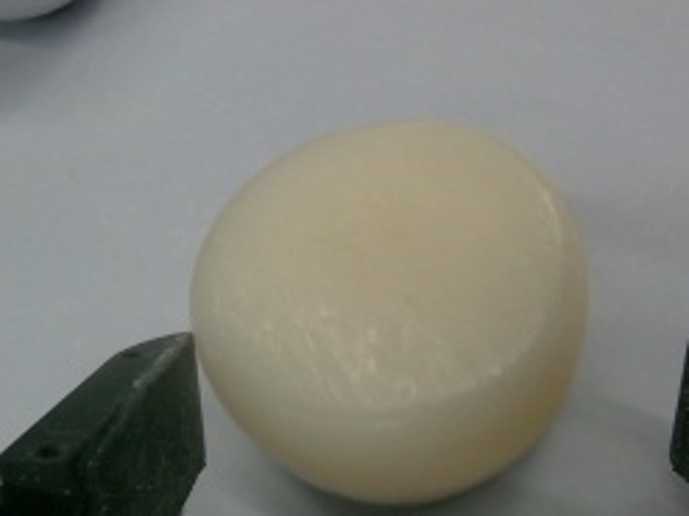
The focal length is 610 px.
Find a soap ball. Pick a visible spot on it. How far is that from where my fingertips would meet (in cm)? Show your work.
Where the fingertips would meet: pixel (437, 369), depth ≈ 11.2 cm
Soap ball: pixel (389, 294), depth ≈ 9.0 cm
Ahead = object depth − fingertip depth = 9.0 − 11.2 = -2.2 cm
Right of the fingertips ≈ -0.9 cm
Down from the fingertips ≈ -1.2 cm
Distance = √(ahead² + right² + down²) = √((-2.2)² + (-0.9)² + (-1.2)²) = 2.7 cm
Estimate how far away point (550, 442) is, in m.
0.109
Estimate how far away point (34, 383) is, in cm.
13.6
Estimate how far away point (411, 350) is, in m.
0.085
